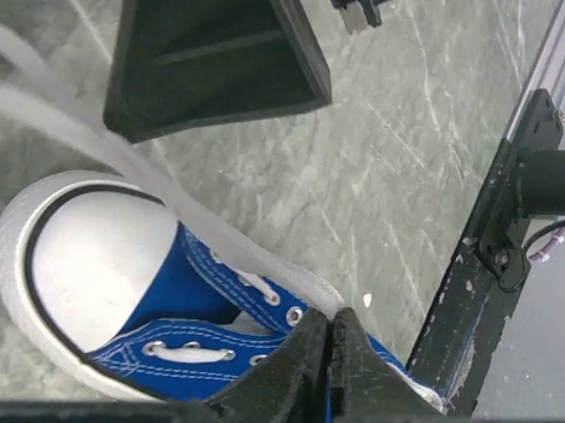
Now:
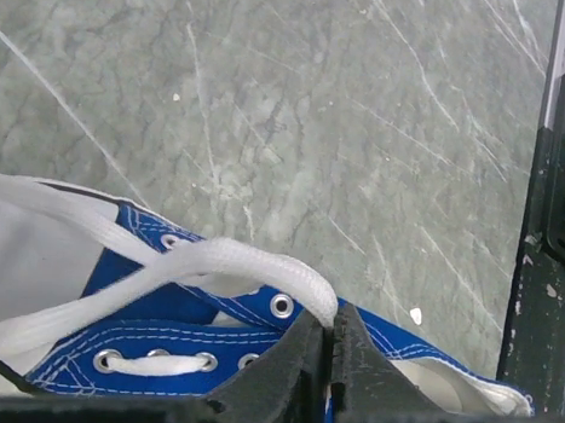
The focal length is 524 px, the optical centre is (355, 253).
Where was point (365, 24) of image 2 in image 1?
[392, 20]
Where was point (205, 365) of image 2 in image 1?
[225, 356]
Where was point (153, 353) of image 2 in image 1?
[188, 345]
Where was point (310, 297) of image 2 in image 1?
moved
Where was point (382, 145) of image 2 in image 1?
[377, 146]
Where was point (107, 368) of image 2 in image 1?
[151, 352]
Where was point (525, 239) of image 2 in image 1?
[463, 240]
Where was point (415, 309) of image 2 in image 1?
[368, 295]
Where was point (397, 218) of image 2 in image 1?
[373, 214]
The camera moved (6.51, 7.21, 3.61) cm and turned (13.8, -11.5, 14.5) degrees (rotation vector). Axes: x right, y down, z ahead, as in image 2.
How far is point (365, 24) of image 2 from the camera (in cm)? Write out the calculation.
In image 1: (392, 20)
Lens distortion: small
Corrected for the turn = (392, 20) rotated by (-13.8, 11.5, -14.5) degrees = (451, 140)
Disparity in y = 140 − 24 = 116 px
Pixels from centre = 140 − 253 = -113 px
Depth = (focal length × move down − pixels from centre × move ahead) / disparity = (524 × 7.21 − (-113) × 3.61) / 116 = (3778.04 − (-407.93)) / 116 = 4185.97 / 116 = 36.1 cm
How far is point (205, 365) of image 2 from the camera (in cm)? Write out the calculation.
In image 1: (225, 356)
Lens distortion: small
Corrected for the turn = (225, 356) rotated by (-13.8, 11.5, -14.5) degrees = (374, 510)
Disparity in x = 374 − 205 = 169 px
Pixels from centre = 374 − 355 = 19 px
Depth = (focal length × move right − pixels from centre × move ahead) / disparity = (524 × 6.51 − 19 × 3.61) / 169 = (3411.24 − 68.59) / 169 = 3342.65 / 169 = 19.8 cm
